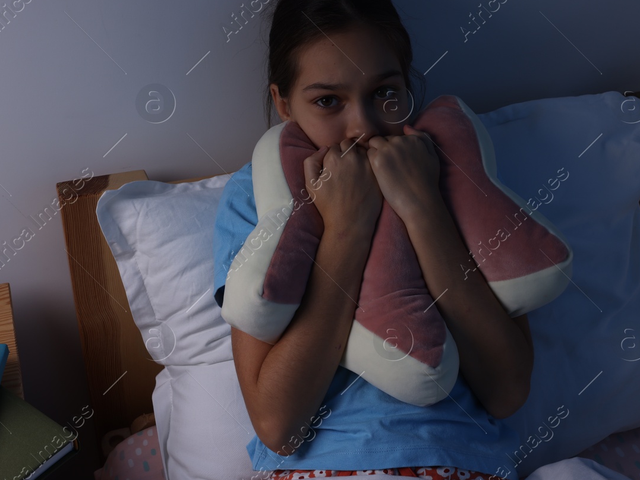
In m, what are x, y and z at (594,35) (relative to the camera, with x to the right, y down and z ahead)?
(0.52, -0.39, 1.24)

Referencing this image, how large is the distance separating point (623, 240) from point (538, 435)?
375 mm

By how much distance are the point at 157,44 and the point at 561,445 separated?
879mm

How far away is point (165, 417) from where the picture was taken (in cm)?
101

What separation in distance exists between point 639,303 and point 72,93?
989mm

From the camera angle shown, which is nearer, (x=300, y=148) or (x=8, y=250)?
(x=300, y=148)

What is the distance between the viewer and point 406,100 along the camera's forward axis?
0.90m

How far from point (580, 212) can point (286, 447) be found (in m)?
0.64

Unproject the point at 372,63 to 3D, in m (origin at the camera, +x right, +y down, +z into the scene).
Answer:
(0.07, -0.23, 0.84)

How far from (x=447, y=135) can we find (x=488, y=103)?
0.44m

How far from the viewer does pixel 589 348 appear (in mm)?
1063

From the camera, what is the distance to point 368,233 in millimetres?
813

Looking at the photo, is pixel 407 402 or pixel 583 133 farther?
pixel 583 133

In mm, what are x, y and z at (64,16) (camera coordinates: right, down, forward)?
(-375, -328, 897)

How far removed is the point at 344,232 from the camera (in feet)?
2.63

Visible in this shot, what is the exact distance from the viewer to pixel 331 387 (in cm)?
86

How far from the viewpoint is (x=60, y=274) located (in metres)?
1.09

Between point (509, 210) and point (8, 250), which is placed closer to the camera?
point (509, 210)

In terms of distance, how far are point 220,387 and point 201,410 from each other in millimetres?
46

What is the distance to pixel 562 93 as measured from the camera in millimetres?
1297

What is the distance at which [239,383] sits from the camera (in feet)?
2.97
